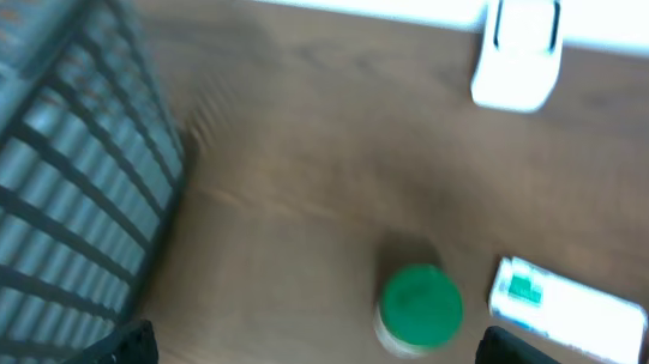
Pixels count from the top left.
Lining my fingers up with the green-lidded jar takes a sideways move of 8.3cm right.
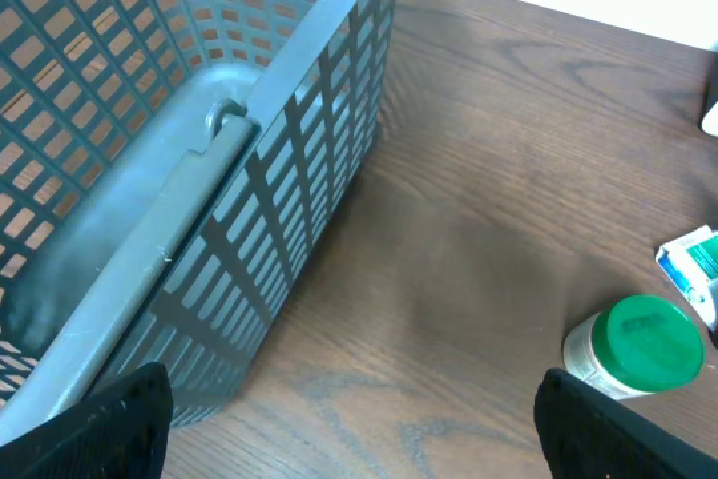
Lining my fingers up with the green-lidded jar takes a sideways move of 19.4cm right.
